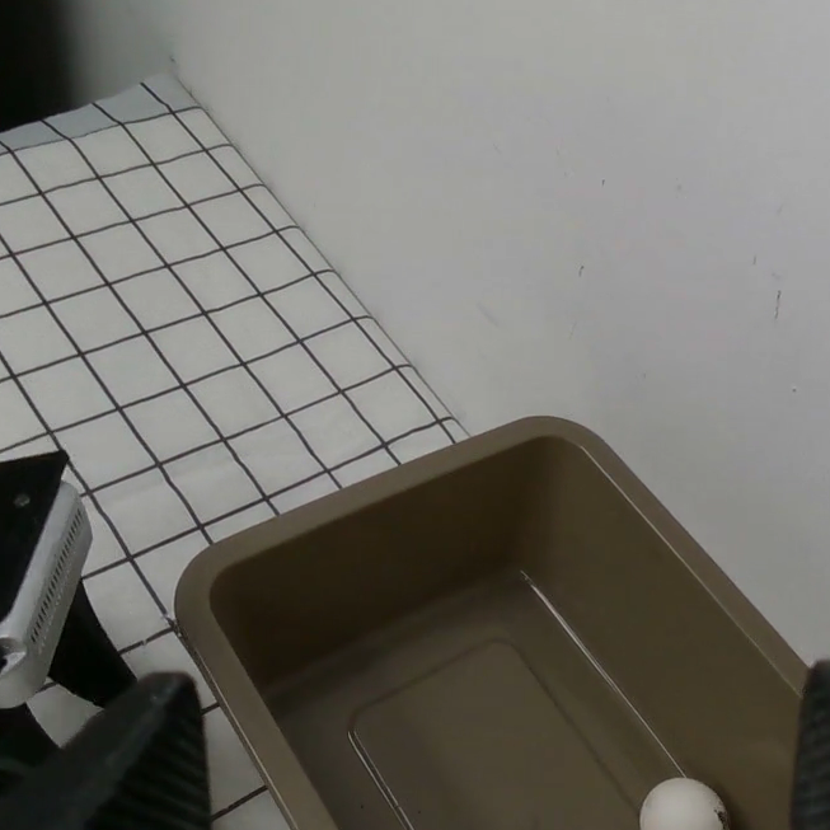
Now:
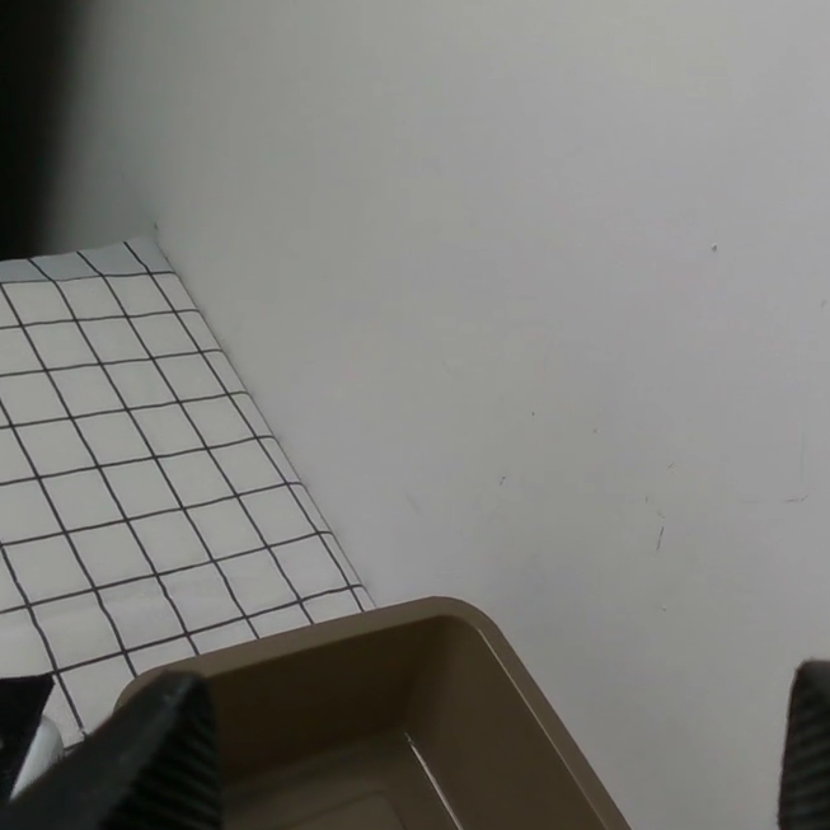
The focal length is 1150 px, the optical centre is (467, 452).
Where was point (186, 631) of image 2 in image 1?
[264, 495]
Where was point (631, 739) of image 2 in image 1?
[774, 544]
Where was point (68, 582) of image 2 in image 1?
[128, 462]
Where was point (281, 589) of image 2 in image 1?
[362, 434]
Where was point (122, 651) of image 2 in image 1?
[198, 526]
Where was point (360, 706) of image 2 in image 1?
[462, 549]
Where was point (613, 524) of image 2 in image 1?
[718, 295]
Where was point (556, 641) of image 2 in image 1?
[671, 445]
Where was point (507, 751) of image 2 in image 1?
[634, 577]
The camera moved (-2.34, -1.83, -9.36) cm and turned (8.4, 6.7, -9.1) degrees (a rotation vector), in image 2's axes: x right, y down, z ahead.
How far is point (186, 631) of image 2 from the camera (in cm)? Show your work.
Same point in image 1: (264, 495)
Lens distortion: small
With the camera's turn undone = (264, 495) rotated by (-8.4, -6.7, 9.1) degrees = (100, 624)
Shift in x = 100 - 186 = -86 px
Pixels from centre = 100 - 467 = -367 px
Depth = (focal length * move right - pixels from centre * move ahead) / shift = (1150 * (-2.34) - (-367) * (-9.36)) / (-86) = (-2691 - 3435.12) / (-86) = -6126.12 / (-86) = 71.2 cm
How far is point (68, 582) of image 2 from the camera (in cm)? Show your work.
Same point in image 1: (128, 462)
Lens distortion: small
With the camera's turn undone = (128, 462) rotated by (-8.4, -6.7, 9.1) degrees = (-38, 568)
Shift in x = -38 - 68 = -106 px
Pixels from centre = -38 - 467 = -505 px
Depth = (focal length * move right - pixels from centre * move ahead) / shift = (1150 * (-2.34) - (-505) * (-9.36)) / (-106) = (-2691 - 4726.8) / (-106) = -7417.8 / (-106) = 70.0 cm
